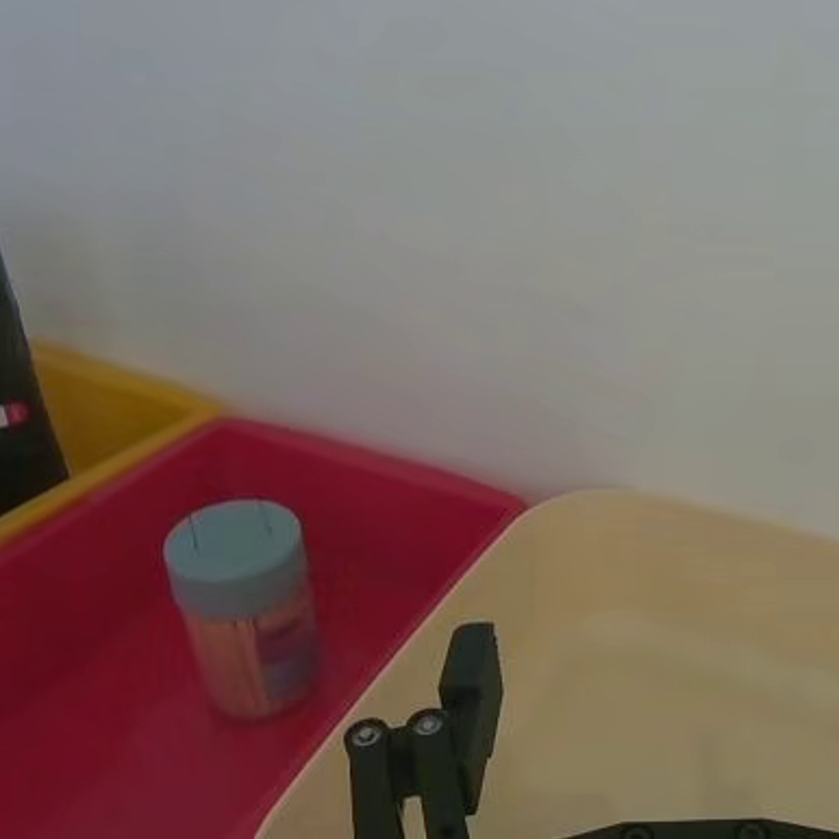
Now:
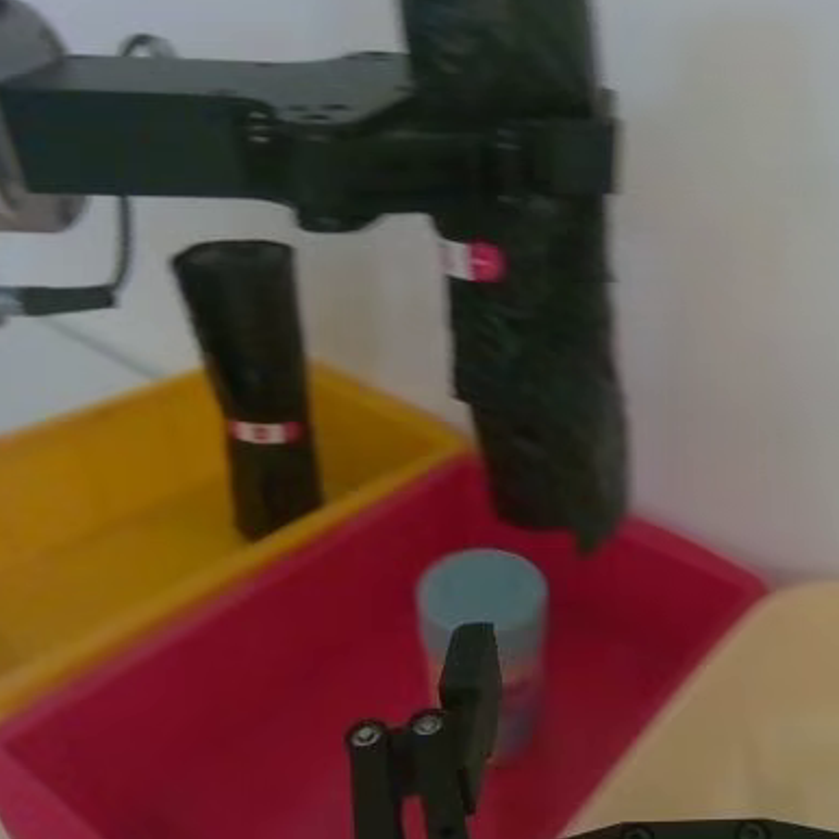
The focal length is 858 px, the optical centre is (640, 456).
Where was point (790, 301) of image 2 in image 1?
[506, 231]
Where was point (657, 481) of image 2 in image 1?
[413, 420]
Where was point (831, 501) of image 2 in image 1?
[572, 416]
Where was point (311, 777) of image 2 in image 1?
[80, 750]
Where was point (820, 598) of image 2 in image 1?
[571, 506]
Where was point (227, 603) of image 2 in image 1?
out of view
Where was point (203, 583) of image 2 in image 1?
out of view
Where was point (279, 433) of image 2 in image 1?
[1, 416]
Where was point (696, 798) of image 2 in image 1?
hidden
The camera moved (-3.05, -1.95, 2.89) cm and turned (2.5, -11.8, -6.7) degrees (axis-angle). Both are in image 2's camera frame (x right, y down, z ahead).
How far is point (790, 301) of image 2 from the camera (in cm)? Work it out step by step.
Same point in image 1: (506, 231)
Lens distortion: small
Without the rotation = (506, 231) rotated by (-2.5, 11.8, 6.7) degrees = (708, 269)
Disparity in x = 708 - 790 = -82 px
Pixels from centre = 708 - 640 = 68 px
Depth = (focal length × move right - pixels from centre × move ahead) / disparity = (858 × (-3.05) - 68 × 2.89) / (-82) = (-2616.9 - 196.52) / (-82) = -2813.42 / (-82) = 34.3 cm
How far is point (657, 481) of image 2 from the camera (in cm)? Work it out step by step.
Same point in image 1: (413, 420)
Lens distortion: small
Without the rotation = (413, 420) rotated by (-2.5, 11.8, 6.7) degrees = (598, 443)
Disparity in x = 598 - 657 = -59 px
Pixels from centre = 598 - 640 = -42 px
Depth = (focal length × move right - pixels from centre × move ahead) / disparity = (858 × (-3.05) - (-42) × 2.89) / (-59) = (-2616.9 - (-121.38)) / (-59) = -2495.52 / (-59) = 42.3 cm
